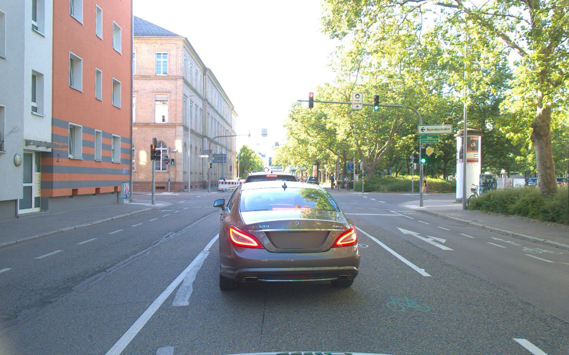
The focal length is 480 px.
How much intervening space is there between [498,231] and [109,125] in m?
18.2

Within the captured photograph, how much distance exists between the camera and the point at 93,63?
21625mm

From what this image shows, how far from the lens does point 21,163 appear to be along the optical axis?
1537 cm

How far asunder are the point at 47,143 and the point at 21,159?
7.24 ft

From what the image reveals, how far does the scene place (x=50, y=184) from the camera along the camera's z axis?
1787 cm

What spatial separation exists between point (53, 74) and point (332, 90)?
33.5m

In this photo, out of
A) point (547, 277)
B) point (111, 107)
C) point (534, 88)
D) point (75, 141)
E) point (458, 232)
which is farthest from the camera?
point (111, 107)

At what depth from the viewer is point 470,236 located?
13374 millimetres

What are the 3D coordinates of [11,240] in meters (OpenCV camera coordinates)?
(-6.51, 1.48, 11.20)

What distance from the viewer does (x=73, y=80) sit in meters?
20.4

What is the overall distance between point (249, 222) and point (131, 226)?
34.4ft

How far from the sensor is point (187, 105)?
46.8m

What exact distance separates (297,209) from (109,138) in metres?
19.8

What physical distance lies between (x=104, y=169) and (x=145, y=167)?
850 inches

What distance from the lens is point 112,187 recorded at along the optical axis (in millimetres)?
24134

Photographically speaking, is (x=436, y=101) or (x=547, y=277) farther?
(x=436, y=101)

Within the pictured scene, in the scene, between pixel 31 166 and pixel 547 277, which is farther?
pixel 31 166

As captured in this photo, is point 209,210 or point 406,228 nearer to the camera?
point 406,228

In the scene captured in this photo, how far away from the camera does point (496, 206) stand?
1995cm

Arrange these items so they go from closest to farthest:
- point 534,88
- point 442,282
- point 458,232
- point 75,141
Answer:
point 442,282 < point 458,232 < point 534,88 < point 75,141

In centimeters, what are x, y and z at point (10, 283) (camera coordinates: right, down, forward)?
(-415, 154, 713)

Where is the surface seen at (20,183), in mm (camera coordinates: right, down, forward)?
(-8707, 271, 15511)

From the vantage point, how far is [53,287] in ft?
22.6
